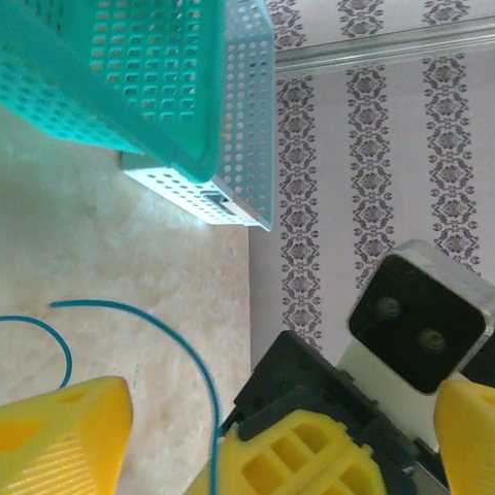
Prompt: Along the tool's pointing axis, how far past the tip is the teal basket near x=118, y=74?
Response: About 10 in.

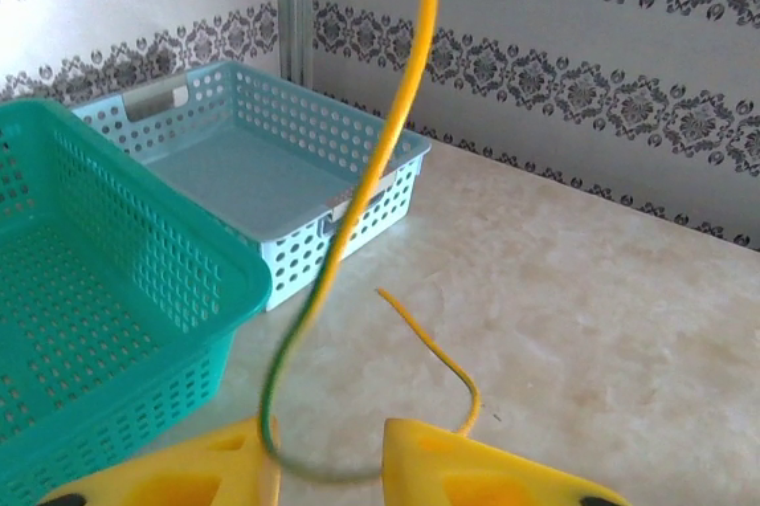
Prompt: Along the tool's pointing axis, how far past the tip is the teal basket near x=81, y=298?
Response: About 11 in.

